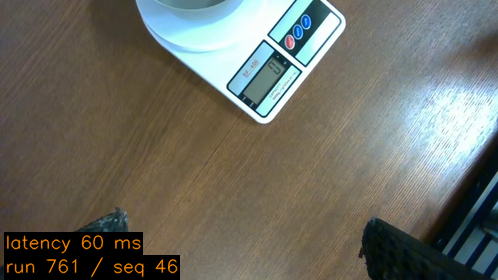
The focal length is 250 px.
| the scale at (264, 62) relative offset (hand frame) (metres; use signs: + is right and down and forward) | [0.02, -0.03, 0.22] |
